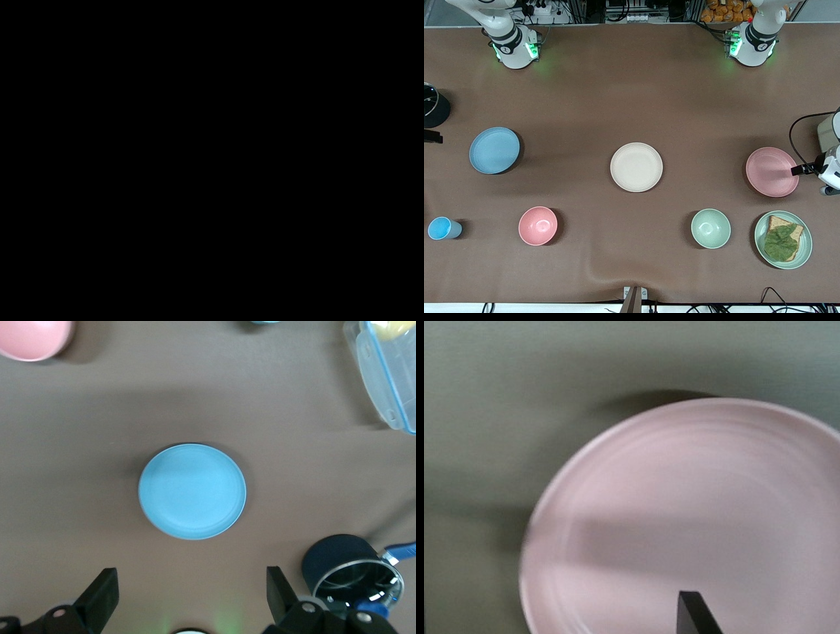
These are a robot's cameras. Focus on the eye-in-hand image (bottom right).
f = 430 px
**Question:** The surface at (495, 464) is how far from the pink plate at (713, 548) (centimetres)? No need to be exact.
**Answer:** The pink plate at (713, 548) and the surface at (495, 464) are 13 centimetres apart.

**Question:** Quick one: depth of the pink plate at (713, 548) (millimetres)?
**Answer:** The depth of the pink plate at (713, 548) is 254 millimetres.

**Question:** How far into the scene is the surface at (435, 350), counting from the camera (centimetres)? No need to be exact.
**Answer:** Seen from the camera, the surface at (435, 350) lies at a depth of 21 centimetres.

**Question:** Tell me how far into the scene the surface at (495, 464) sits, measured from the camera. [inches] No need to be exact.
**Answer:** Along the camera's viewing axis, the surface at (495, 464) is 9 inches out.

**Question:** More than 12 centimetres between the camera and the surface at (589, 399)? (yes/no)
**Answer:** Yes

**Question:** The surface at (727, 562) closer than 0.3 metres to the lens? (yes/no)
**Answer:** Yes

